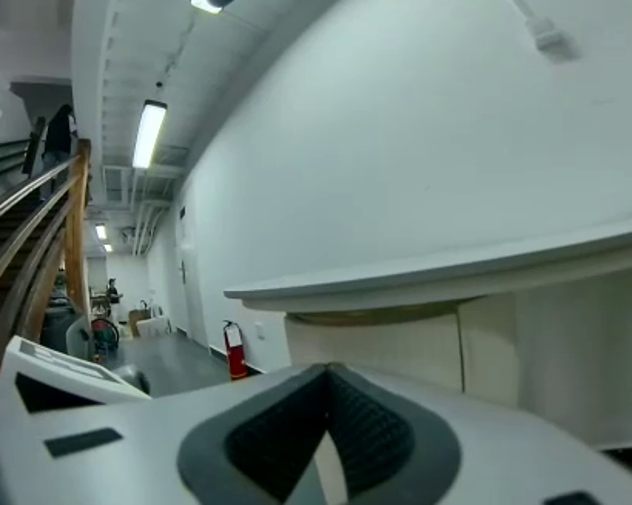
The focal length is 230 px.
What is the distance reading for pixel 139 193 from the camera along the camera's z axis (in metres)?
3.273

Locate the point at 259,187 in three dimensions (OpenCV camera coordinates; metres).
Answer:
(-0.358, -0.412, 1.418)

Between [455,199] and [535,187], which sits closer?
[535,187]

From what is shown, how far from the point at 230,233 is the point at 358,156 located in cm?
124.2

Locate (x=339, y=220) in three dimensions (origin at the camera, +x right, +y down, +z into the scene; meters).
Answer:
(0.099, -0.132, 0.953)

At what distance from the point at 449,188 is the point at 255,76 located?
168.5 centimetres

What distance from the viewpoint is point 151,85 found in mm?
1618

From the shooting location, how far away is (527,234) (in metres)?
0.476

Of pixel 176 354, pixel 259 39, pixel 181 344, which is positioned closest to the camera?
pixel 259 39

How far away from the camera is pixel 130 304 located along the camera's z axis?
5.126 m

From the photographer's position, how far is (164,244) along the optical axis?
4.145 m

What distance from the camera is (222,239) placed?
187.7cm

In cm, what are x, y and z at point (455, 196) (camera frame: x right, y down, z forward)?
(41.7, -16.9, 61.5)

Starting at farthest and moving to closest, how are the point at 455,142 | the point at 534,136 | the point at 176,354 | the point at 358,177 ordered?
the point at 176,354
the point at 358,177
the point at 455,142
the point at 534,136

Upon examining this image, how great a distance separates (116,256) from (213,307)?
16.448 ft

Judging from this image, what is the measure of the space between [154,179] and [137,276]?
137.08 inches

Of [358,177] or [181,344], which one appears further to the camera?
[181,344]

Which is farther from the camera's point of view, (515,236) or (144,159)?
(144,159)

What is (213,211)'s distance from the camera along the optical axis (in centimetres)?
202.7

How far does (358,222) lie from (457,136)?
0.462 m

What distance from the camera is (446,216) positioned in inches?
25.24

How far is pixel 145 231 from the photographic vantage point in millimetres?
4574

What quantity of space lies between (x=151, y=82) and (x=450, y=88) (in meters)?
2.400
